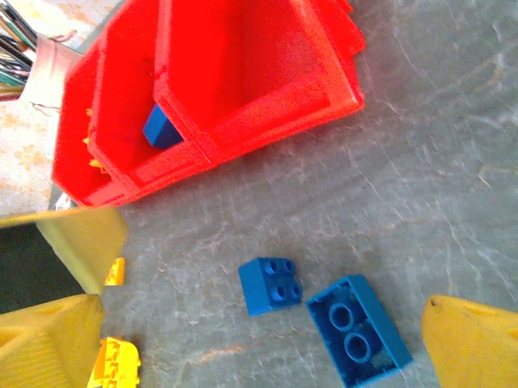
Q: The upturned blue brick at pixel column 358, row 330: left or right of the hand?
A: right
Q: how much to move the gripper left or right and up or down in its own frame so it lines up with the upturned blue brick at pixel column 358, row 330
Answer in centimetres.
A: right 5cm / down 6cm
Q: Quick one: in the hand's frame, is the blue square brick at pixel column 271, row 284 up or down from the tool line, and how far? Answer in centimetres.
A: down 6cm
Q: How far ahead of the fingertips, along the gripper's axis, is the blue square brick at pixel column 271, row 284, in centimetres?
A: approx. 8cm
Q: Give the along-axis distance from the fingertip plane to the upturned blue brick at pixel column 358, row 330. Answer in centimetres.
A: approx. 5cm
